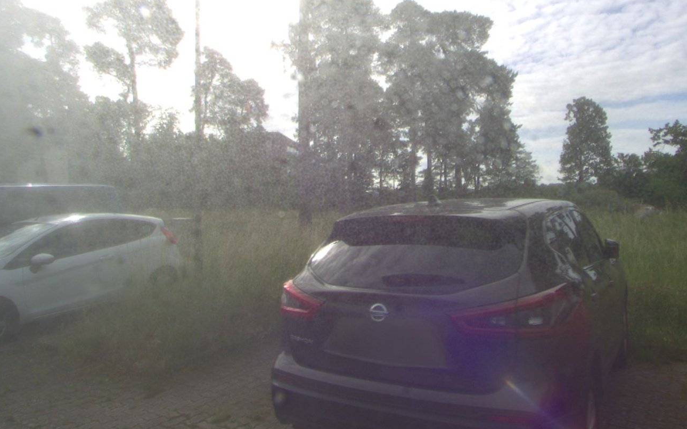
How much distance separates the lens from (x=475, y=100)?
1895 inches

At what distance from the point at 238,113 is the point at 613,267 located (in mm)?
66868

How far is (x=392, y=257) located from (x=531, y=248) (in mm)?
1073

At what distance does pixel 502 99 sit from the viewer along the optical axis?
47095 mm

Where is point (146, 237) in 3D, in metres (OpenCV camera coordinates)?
(-3.01, 0.34, 8.11)

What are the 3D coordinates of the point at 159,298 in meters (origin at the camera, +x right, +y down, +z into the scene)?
(-2.19, 0.97, 6.32)

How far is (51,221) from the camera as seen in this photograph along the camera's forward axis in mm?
7168

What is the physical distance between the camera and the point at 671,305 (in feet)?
18.8

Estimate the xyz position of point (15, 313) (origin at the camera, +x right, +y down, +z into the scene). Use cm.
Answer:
(-401, 116, 651)

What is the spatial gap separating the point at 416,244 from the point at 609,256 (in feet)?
7.46

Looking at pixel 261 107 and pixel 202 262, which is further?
pixel 261 107

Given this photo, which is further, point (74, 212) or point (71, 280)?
point (74, 212)

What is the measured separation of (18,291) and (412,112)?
53817 mm

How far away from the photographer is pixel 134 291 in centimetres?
640

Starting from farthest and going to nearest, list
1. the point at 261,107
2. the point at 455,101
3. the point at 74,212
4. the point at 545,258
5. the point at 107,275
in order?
the point at 261,107 → the point at 455,101 → the point at 74,212 → the point at 107,275 → the point at 545,258

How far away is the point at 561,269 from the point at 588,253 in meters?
0.98

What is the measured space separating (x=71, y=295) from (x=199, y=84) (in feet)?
10.4

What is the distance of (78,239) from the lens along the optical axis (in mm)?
8242

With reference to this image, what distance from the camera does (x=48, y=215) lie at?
7589 millimetres

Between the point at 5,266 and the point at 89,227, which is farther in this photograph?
the point at 89,227

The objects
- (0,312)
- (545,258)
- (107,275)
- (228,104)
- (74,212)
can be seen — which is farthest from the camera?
(228,104)

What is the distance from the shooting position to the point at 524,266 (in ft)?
8.06

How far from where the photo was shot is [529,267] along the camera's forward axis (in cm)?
250
